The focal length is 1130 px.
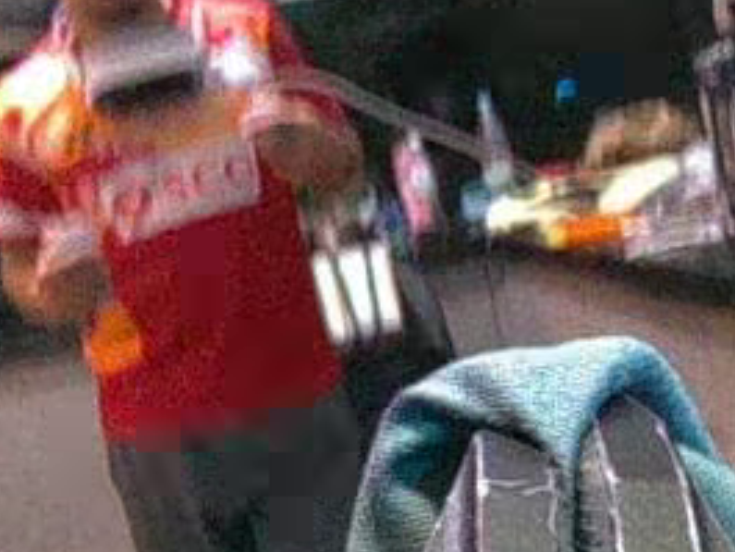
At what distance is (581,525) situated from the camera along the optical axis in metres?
0.085

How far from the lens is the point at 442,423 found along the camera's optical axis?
104 mm

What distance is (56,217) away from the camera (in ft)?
4.371

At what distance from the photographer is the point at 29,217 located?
4.378 ft

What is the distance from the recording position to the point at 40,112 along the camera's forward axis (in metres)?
1.326

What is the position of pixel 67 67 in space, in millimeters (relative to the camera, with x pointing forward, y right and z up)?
(1342, -351, 245)

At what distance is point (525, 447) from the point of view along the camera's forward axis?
0.310 ft

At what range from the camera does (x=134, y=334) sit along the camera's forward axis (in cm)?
132.5

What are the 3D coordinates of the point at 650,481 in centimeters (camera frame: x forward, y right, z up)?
(8.7, 2.2, -1.6)

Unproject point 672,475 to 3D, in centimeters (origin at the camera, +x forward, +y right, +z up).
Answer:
(8.8, 2.4, -1.6)

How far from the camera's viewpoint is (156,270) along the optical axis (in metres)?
1.309

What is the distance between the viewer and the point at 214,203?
51.80 inches
